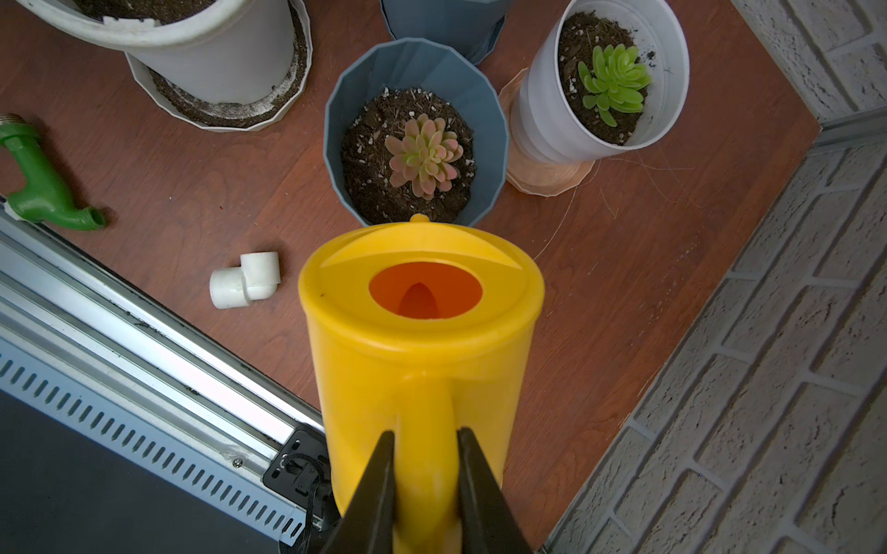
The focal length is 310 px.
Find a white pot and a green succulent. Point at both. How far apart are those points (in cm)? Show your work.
White pot: at (549, 133), depth ≈ 27.8 cm
Green succulent: at (620, 77), depth ≈ 26.5 cm
Gap in the image plane ≈ 6.8 cm
Depth gap = 27.8 − 26.5 = 1.3 cm
Total distance = √(gap in the image plane² + depth gap²) = √(6.8² + 1.3²) = 6.9 cm
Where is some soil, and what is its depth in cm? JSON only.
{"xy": [386, 204], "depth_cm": 26.7}
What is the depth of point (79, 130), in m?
0.291
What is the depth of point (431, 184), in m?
0.261
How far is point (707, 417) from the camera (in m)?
0.395
